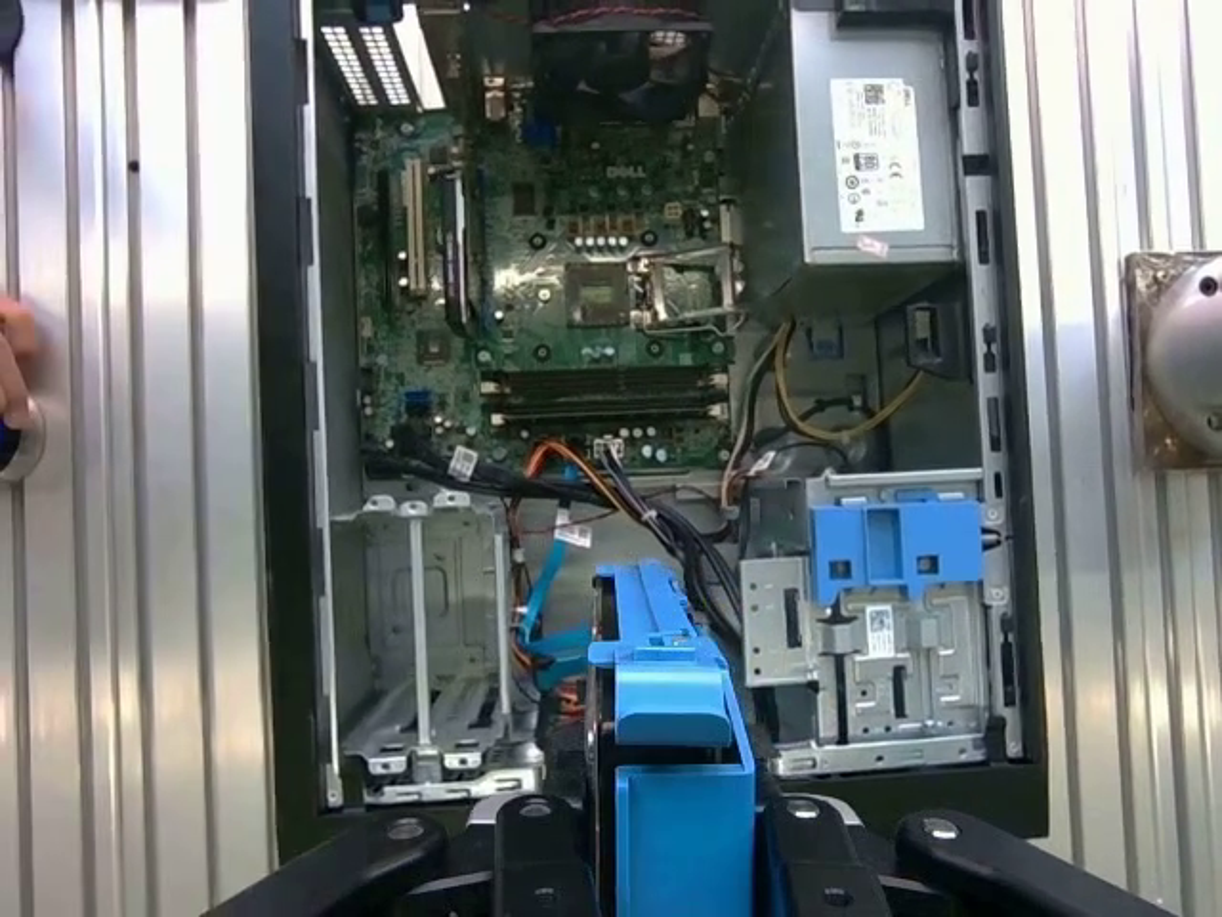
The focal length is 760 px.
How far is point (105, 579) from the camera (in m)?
0.50
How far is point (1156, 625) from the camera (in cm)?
54.2
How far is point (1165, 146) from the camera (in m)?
0.55
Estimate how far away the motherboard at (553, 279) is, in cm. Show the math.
Real span ~ 24.6 cm
Edges: (358, 269), (734, 289)
Span in the image = sqrt((734 - 358)**2 + (289 - 269)**2) = 377 px
Distance from the camera = focal length * real span / span in the image = 760 * 24.6 / 377 = 49.6 cm
